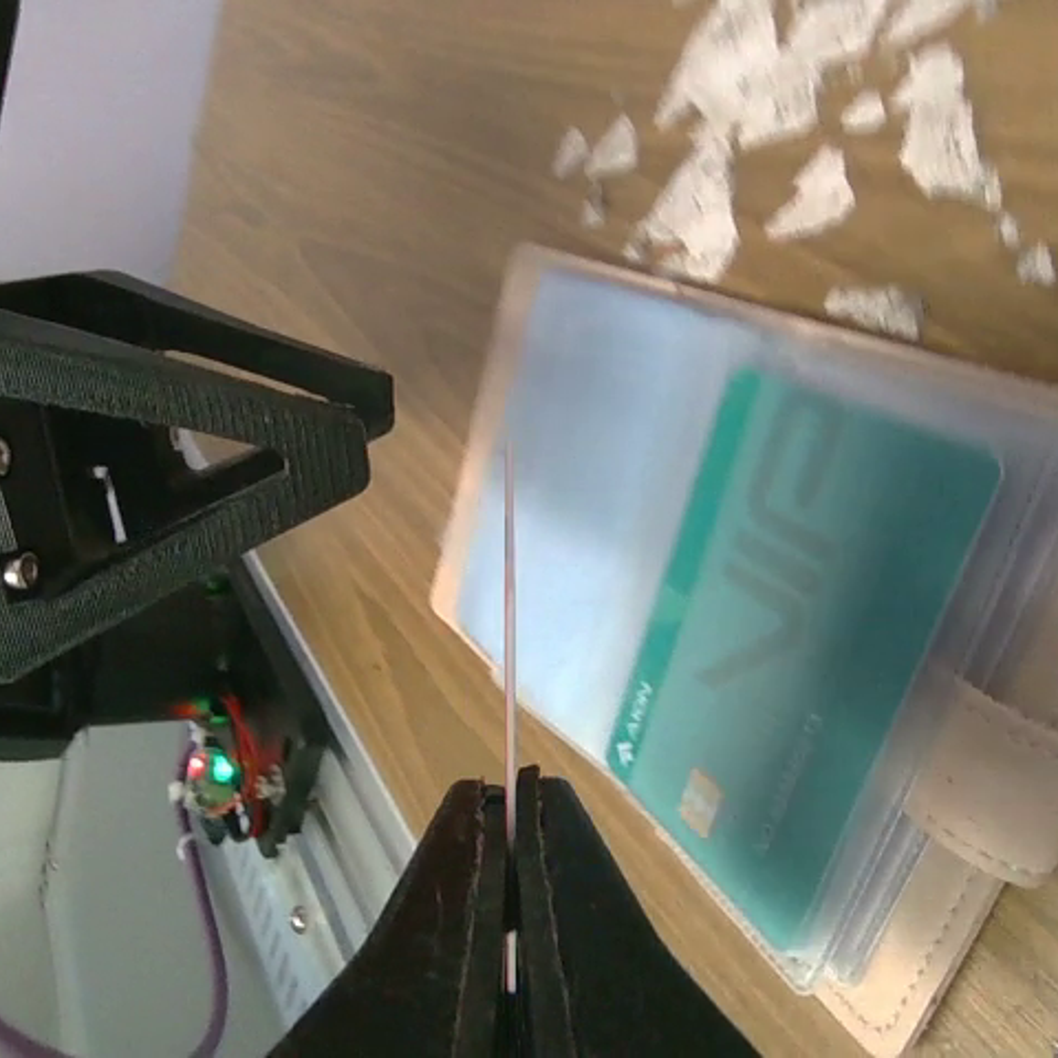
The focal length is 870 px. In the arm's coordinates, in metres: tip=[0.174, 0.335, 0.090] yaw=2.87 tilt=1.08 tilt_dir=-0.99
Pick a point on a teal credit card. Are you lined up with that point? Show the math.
Teal credit card: at (836, 516)
Spot straight below the gripper: (848, 782)
Gap right in the picture: about 0.002 m
Gap up in the picture: about 0.040 m
Picture right, in the arm's axes = (cos(yaw), sin(yaw)) = (cos(2.87), sin(2.87)) = (-0.963, 0.268)
Picture up, in the arm's axes = (-sin(yaw), cos(yaw)) = (-0.268, -0.963)
Move = gap right * picture right + gap up * picture up = 0.002 * (-0.963, 0.268) + 0.040 * (-0.268, -0.963) = (-0.013, -0.038) m
Target = tip + move = (0.174, 0.335) + (-0.013, -0.038) = (0.161, 0.297) m
Distance to move = sqrt((-0.013)^2 + (-0.038)^2) = 0.040 m
Lined up (within 0.02 m)? 0.040 >= 0.02, so no
